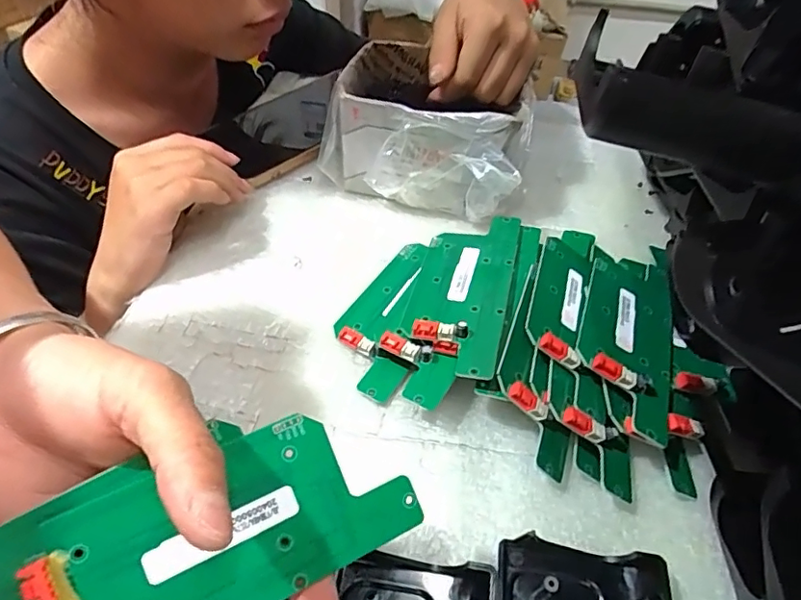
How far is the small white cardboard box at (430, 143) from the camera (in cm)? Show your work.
Edges: (329, 104), (527, 153)
Real size: about 14.9 cm
Apparent size = sqrt((527 - 329)^2 + (153 - 104)^2) = 204 px
Focal length: about 540 px
Depth = focal length * real size / apparent size = 540 * 14.9 / 204 = 39.4 cm
